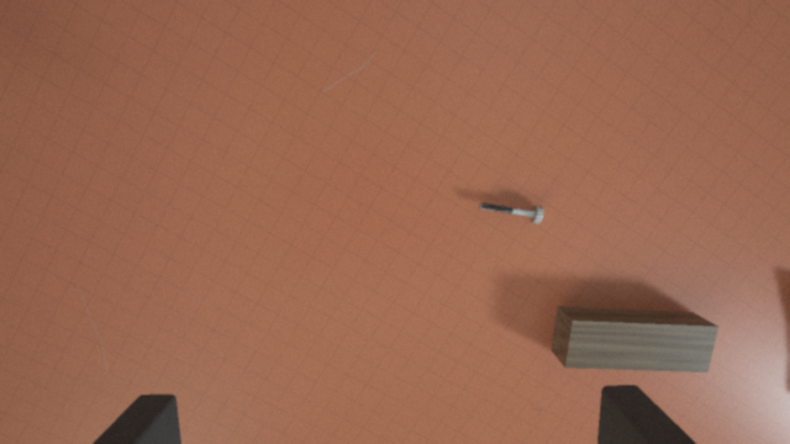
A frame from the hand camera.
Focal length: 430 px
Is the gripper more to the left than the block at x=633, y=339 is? yes
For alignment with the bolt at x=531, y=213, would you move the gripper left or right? right
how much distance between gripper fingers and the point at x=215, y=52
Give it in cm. approximately 13.7 centimetres
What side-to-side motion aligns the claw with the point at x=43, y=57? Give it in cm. 12.3 centimetres left
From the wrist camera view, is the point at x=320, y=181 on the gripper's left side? yes
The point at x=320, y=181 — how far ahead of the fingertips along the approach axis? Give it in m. approximately 0.074 metres
